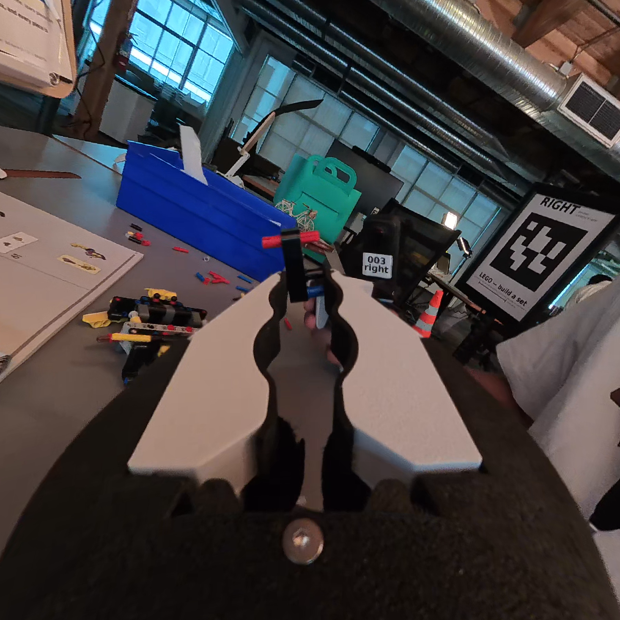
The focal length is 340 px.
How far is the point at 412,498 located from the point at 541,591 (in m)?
0.022

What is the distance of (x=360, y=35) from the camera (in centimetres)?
484.2

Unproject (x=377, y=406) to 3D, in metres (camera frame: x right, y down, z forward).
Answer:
(0.015, 0.021, 0.076)

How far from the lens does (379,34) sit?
4.830 m

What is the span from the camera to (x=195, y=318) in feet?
1.040

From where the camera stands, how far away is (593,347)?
13.88 inches

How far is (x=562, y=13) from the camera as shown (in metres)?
2.818

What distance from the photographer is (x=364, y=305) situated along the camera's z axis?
4.29 inches

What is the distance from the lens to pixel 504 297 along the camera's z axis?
79.0 cm

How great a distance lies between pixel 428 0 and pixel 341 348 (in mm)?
4046

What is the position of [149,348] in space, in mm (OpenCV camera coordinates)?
(-114, 27, 240)

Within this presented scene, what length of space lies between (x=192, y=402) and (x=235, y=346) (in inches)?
0.78

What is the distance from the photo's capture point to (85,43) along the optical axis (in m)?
4.597

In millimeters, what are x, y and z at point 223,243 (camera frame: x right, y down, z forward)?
(-145, -110, 560)

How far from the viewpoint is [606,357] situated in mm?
333

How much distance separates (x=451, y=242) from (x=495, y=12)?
12.470 ft

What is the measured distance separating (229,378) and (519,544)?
63 mm
